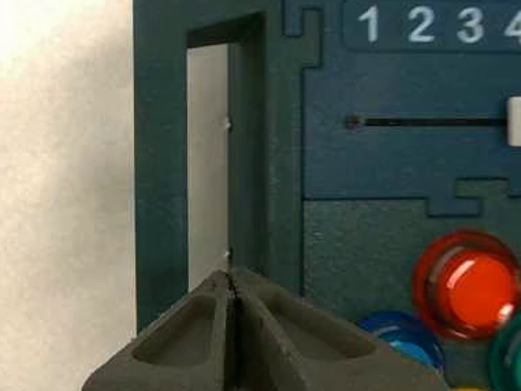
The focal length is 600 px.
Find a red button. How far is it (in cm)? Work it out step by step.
Pixel: (468, 280)
Endpoints: (466, 231), (466, 338)
Apparent size = 338 - 231 = 107 px
Actual size: about 3.0 cm
Depth = focal length * actual size / apparent size = 600 * 3.0 / 107 = 16.8 cm
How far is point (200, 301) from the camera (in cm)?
11.4
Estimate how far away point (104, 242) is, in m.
0.248
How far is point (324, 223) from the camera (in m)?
0.169
